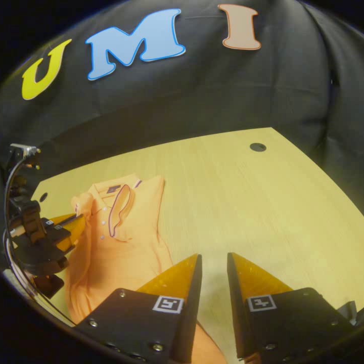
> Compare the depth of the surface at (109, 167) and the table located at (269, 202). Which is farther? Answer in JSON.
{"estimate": "surface at (109, 167)"}
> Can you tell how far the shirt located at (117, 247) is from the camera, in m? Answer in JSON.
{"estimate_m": 0.304}
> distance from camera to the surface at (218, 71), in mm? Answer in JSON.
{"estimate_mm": 423}
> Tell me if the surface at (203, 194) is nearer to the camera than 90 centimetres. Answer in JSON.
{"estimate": true}
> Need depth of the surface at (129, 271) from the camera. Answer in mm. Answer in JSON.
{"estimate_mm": 259}
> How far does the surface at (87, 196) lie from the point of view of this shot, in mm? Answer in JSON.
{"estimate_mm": 390}
